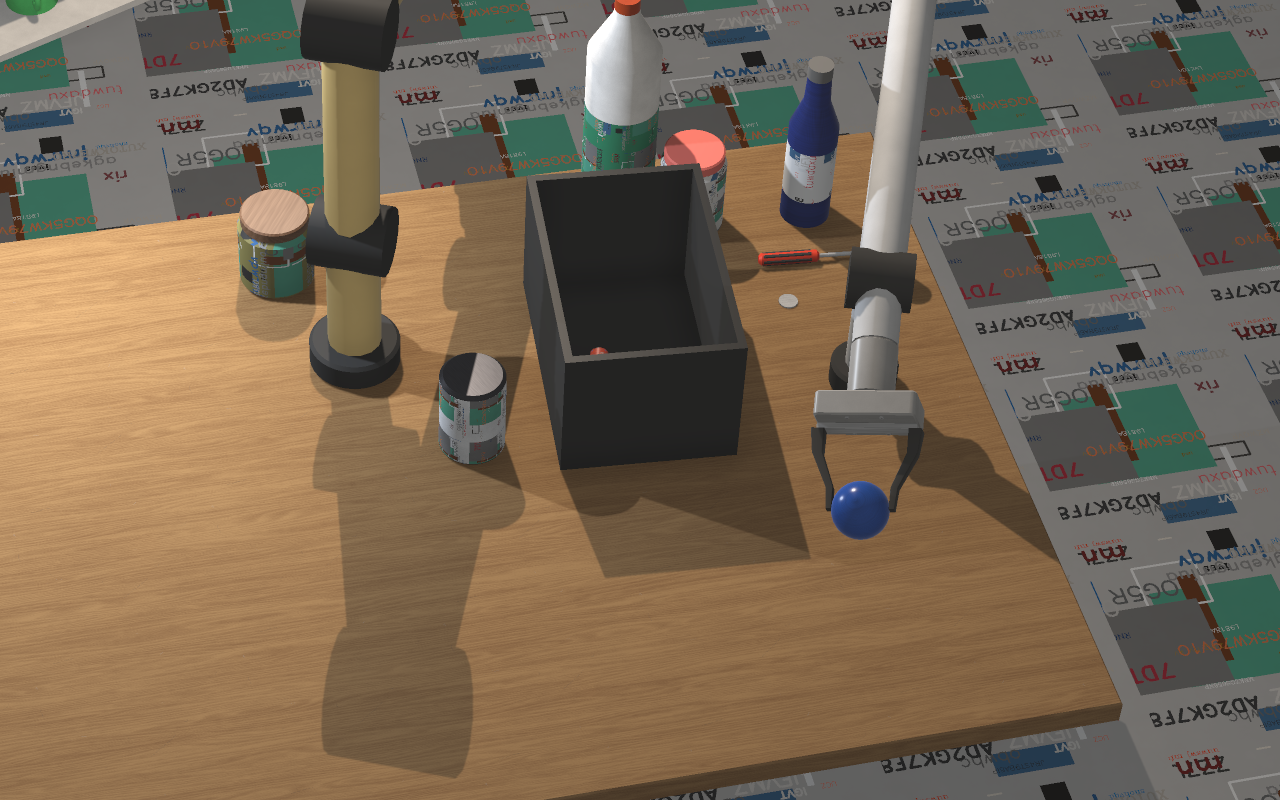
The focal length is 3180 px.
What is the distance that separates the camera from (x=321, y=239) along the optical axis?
3462mm

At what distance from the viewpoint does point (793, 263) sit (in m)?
3.776

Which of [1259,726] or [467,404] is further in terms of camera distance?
[1259,726]

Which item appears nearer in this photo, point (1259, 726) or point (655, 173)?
point (655, 173)

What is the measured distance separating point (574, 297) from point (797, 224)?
0.300m

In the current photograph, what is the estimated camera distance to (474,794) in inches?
126.68

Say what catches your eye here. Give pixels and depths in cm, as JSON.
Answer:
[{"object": "screwdriver", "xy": [794, 257], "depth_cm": 377.0}, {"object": "bottle", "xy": [622, 92], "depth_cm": 366.7}]

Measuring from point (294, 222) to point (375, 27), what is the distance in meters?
0.443

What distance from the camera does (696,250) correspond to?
11.998ft

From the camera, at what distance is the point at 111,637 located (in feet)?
10.943

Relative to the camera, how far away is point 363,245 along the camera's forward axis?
3.457m

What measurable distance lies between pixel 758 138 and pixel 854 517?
7.043 ft

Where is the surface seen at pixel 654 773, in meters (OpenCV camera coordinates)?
(0.015, 0.381, 3.247)

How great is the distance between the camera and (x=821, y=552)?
346.6 cm

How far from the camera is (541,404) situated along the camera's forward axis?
3.600 meters

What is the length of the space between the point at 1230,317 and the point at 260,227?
1836 millimetres

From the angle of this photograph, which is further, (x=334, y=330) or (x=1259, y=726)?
(x=1259, y=726)

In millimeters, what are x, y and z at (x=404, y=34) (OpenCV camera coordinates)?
(-389, -604, 5252)
